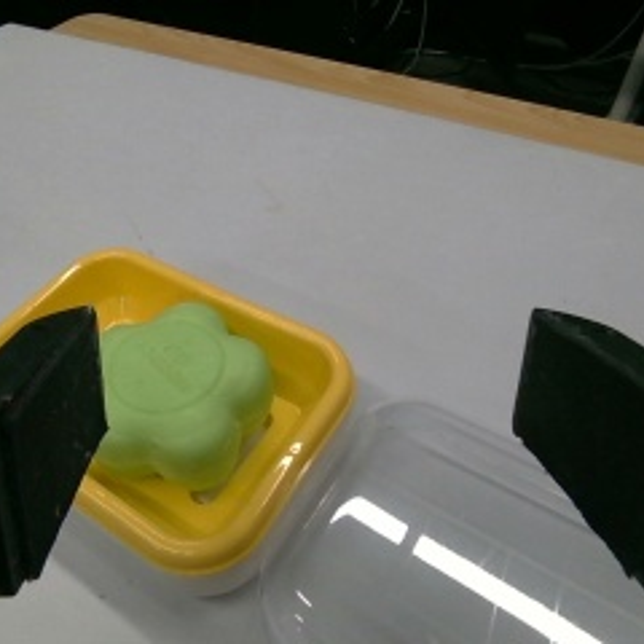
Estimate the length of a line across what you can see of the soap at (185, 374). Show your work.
Physical size ≈ 6.6 cm
Opposite edges: (183, 489), (187, 301)
Size in the image = √((187 - 183)² + (489 - 301)²) = 188 px
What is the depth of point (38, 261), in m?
0.303
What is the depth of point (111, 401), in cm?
18.4
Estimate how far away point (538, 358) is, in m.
0.095
